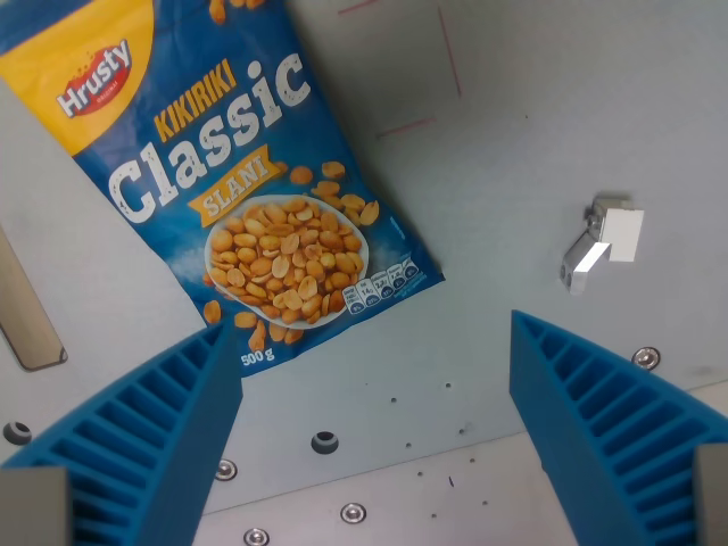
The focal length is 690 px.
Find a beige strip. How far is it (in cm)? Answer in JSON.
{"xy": [29, 307], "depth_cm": 41.8}
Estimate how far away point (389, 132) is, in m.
0.376
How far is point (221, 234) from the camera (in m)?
0.363
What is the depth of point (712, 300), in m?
0.412
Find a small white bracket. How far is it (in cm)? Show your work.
Location: (603, 239)
Edges: (581, 235), (635, 260)
Size in the image = sqrt((635 - 581)^2 + (260 - 235)^2) = 60 px
Physical size: about 3.2 cm
Depth = focal length * physical size / size in the image = 690 * 3.2 / 60 = 36.8 cm
